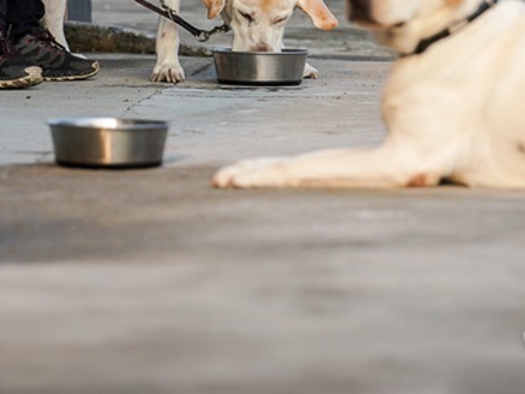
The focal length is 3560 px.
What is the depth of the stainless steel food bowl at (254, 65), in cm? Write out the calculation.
Edge pixels: (214, 66), (306, 67)
Actual size ≈ 34.9 cm
Size in pixels = √((306 − 214)² + (67 − 66)²) = 92 px
Depth = focal length × actual size / size in pixels = 3560 × 34.9 / 92 = 1350.5 cm
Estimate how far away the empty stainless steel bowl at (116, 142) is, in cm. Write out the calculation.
Edge pixels: (51, 142), (166, 142)
Actual size ≈ 32.7 cm
Size in pixels = 166 − 51 = 115 px
Depth = focal length × actual size / size in pixels = 3560 × 32.7 / 115 = 1012.3 cm
